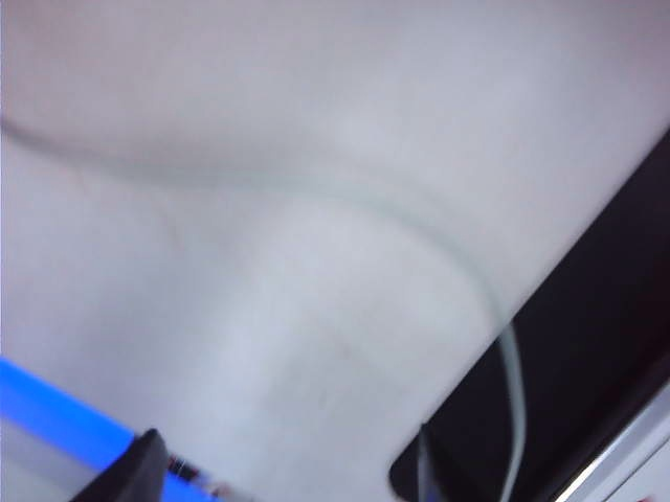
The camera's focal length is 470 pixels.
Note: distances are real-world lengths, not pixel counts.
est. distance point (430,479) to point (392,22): 6.8in
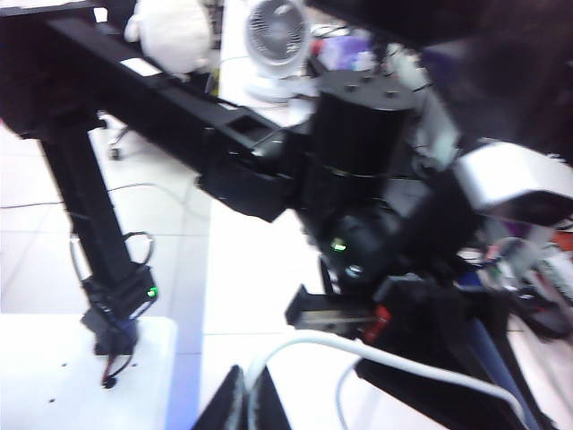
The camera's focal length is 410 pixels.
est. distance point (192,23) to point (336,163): 82.7in
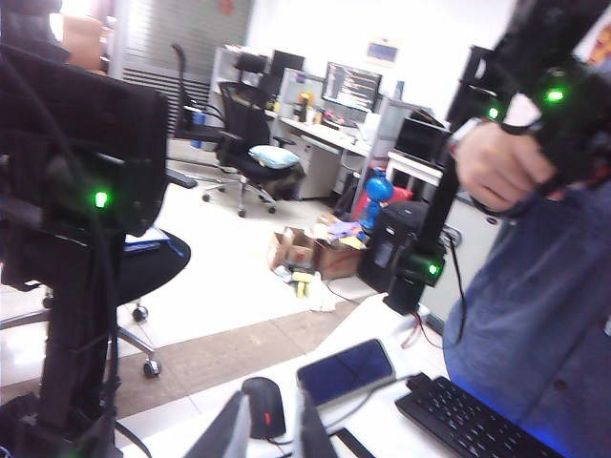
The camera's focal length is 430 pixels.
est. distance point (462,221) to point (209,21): 148.3in
